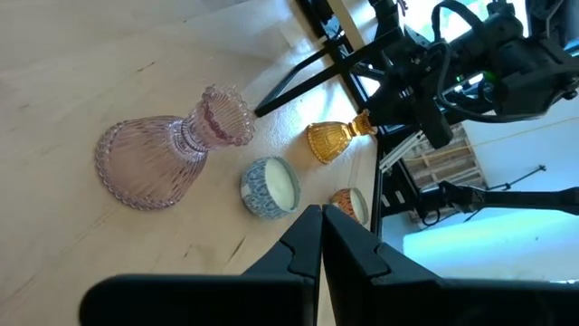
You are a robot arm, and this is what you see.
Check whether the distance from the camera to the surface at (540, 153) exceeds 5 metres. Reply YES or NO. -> NO
